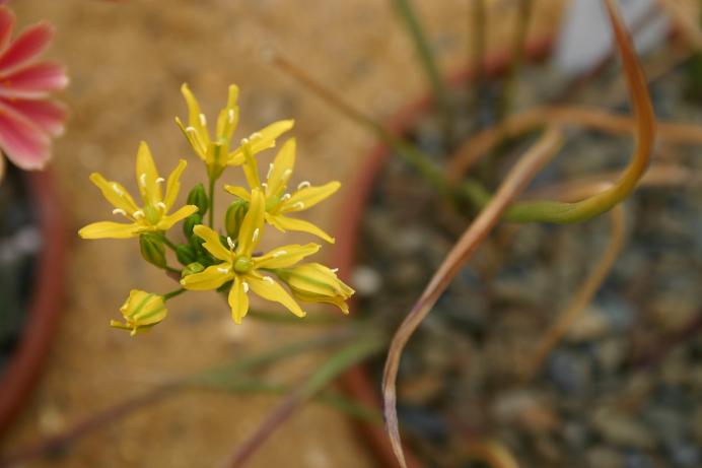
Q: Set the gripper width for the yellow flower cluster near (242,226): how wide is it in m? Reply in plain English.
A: Probably around 0.043 m.
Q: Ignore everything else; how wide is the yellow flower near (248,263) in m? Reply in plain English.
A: Probably around 0.020 m.
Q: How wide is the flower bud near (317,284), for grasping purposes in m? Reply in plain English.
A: I'd estimate 0.006 m.
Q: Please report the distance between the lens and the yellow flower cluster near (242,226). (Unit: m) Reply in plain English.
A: It's 0.181 m away.
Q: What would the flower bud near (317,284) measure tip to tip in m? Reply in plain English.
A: Approximately 0.012 m.
